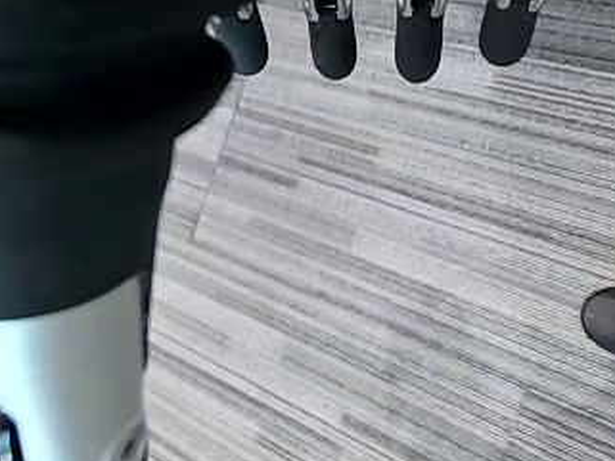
distance pixel <309, 393> and pixel <127, 316>
(Unit: cm)
Answer:
61.7 cm
Relative to the camera, is pixel <41, 372> nearer than pixel <161, 245>? Return a boolean.
Answer:
true
Order pixel <127, 316> and pixel <562, 194> by distance to the camera: which is closest?
Answer:
pixel <127, 316>
